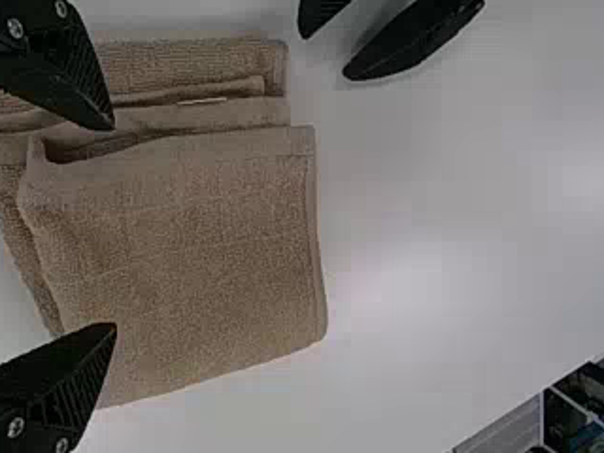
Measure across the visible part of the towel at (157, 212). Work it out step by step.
Physical size ≈ 18.2 cm
Edge pixels: (13, 258), (314, 164)
Size in pixels = sqrt((314 - 13)^2 + (258 - 164)^2) = 315 px
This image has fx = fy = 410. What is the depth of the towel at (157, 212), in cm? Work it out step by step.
Depth = focal length * physical size / size in pixels = 410 * 18.2 / 315 = 23.7 cm
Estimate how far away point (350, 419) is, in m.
0.385
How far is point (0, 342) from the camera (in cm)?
25.2
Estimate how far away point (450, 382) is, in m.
0.427
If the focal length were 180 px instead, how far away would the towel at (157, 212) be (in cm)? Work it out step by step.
Depth = focal length * physical size / size in pixels = 180 * 18.2 / 315 = 10.4 cm
